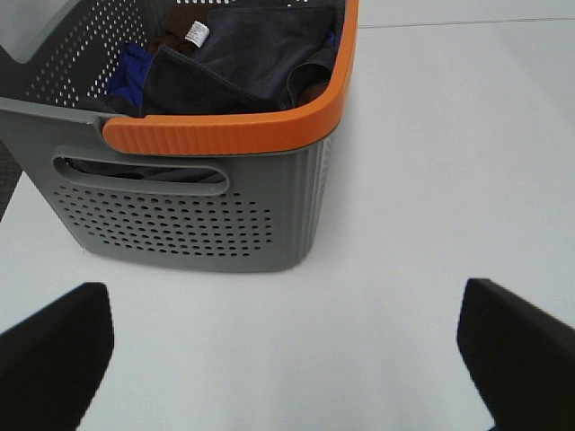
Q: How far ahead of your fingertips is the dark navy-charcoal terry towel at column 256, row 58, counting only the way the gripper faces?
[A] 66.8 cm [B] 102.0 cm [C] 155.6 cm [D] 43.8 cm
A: D
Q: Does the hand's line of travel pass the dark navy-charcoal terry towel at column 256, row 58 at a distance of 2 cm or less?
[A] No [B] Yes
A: A
